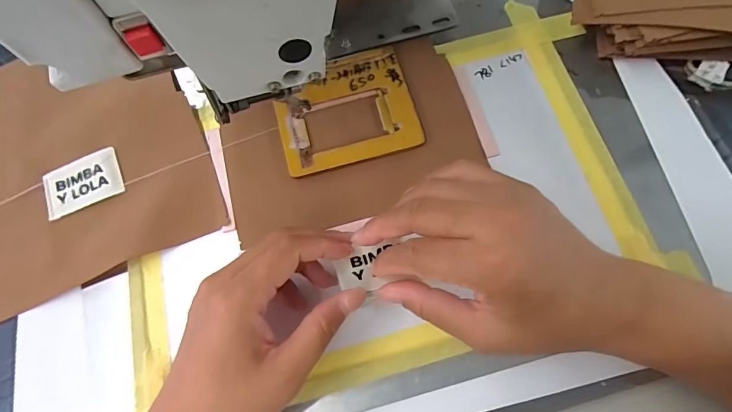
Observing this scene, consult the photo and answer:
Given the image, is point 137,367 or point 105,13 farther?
point 137,367

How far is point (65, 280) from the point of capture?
296 mm

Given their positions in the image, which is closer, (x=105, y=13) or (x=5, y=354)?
(x=105, y=13)

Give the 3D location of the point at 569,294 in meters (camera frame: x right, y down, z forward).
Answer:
(0.097, 0.042, 0.202)

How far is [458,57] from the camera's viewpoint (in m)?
0.352

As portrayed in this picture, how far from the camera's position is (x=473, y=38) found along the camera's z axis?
35.9cm

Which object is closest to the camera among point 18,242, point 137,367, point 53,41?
point 53,41

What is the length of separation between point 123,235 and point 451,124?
0.258m

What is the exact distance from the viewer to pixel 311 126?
333mm

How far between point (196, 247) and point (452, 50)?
0.257 metres

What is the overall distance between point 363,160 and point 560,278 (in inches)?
6.44

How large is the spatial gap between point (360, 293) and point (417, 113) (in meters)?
0.157

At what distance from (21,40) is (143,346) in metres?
0.192

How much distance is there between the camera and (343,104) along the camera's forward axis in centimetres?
33.7

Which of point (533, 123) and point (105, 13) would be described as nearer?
point (105, 13)

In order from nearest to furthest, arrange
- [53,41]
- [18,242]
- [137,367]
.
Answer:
[53,41]
[137,367]
[18,242]

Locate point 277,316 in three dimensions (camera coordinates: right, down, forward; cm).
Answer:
(-5.6, 6.9, 26.5)

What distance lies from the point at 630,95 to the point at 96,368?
0.443 metres

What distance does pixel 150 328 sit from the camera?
0.285 meters

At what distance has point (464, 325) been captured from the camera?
0.221 metres

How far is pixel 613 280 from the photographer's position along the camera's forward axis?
21.5 cm

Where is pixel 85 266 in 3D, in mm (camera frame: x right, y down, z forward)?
(-199, 43, 300)

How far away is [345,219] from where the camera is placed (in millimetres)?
309
